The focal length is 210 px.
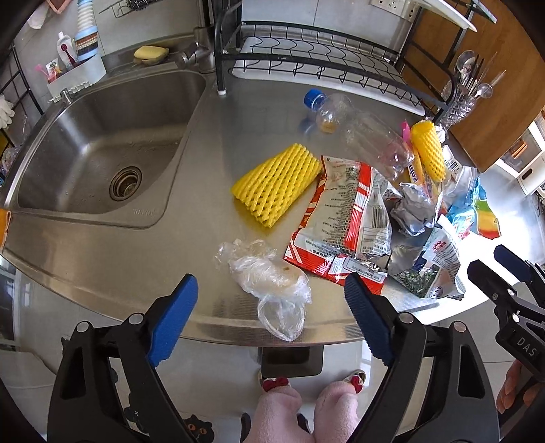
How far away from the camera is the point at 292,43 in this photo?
328 millimetres

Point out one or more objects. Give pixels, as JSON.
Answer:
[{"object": "crumpled clear plastic bag", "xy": [269, 276]}]

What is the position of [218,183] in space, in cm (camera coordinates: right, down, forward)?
(-5.7, -4.0, 21.6)

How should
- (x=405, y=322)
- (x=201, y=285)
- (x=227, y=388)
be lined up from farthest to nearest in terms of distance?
1. (x=227, y=388)
2. (x=201, y=285)
3. (x=405, y=322)

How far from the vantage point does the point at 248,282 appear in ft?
0.504

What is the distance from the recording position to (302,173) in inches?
7.87

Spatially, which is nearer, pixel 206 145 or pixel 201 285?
pixel 201 285

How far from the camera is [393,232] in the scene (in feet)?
0.684

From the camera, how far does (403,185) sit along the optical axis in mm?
206

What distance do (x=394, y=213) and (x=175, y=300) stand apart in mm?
217

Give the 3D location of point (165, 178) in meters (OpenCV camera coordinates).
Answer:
(-0.127, -0.051, 0.224)

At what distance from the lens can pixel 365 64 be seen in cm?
32.2

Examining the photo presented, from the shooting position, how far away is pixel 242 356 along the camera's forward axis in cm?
80.3

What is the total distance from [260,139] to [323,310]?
0.672 ft

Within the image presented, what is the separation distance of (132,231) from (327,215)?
20.0 centimetres

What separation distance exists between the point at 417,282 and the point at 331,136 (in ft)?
0.687

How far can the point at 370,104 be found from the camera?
0.303 m

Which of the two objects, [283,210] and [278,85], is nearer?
[283,210]
